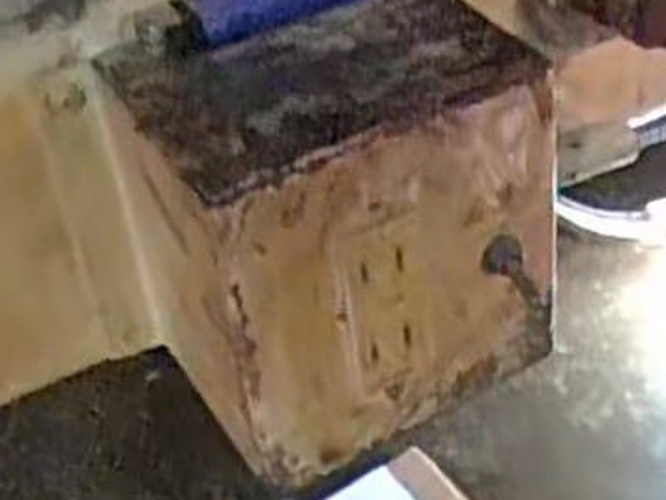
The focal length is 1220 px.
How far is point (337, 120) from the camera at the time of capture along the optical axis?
36.4 cm

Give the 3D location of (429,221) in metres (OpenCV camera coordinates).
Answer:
(0.031, -0.009, 0.388)

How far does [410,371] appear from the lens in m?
0.420

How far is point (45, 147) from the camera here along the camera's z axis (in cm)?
42.4

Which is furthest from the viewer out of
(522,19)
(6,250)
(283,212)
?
(522,19)

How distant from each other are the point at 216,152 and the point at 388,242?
62 millimetres

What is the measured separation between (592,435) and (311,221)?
14.41 inches

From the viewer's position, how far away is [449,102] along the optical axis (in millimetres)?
369

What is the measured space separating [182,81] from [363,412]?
0.128 meters

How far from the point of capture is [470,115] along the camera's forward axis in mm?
373

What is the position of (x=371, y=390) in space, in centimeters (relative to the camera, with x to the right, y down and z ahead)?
(1.3, 4.8, 41.7)

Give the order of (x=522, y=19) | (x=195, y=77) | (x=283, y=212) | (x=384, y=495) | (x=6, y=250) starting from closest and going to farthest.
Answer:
(x=283, y=212)
(x=195, y=77)
(x=6, y=250)
(x=522, y=19)
(x=384, y=495)

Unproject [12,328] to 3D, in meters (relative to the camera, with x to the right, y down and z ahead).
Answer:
(-0.119, 0.029, 0.462)

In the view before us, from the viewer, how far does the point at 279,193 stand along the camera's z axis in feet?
1.143

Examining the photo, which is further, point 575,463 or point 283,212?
point 575,463

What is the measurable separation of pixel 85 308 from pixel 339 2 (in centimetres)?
15.5

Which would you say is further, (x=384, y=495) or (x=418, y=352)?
(x=384, y=495)

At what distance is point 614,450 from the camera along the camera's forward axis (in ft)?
2.195

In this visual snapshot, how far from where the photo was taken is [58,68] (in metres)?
0.405

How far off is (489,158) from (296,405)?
102mm

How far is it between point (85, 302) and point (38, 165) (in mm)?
64

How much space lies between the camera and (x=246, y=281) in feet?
1.191

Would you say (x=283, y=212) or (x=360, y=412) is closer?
(x=283, y=212)
